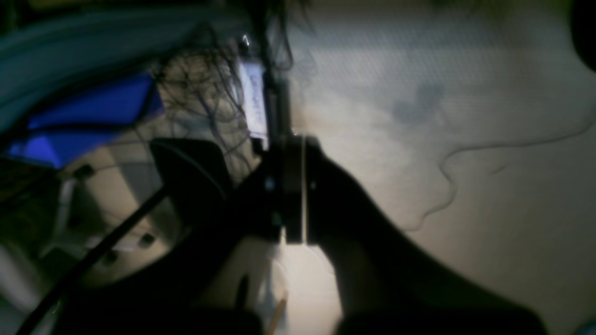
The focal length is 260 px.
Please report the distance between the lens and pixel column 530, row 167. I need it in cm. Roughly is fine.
20 cm

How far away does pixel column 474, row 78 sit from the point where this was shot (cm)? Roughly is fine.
18 cm

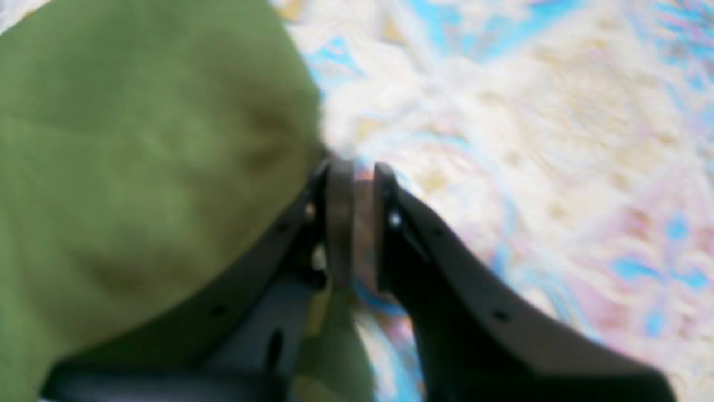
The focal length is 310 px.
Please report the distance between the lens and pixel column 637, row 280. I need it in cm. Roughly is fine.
14 cm

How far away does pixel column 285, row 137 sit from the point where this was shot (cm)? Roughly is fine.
13 cm

